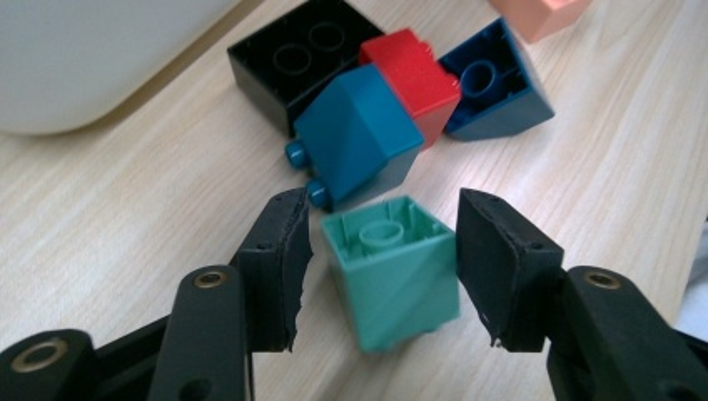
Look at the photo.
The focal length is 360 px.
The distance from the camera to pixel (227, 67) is 147 mm.
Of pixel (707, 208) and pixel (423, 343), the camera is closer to pixel (423, 343).
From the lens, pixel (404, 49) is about 118 mm away.
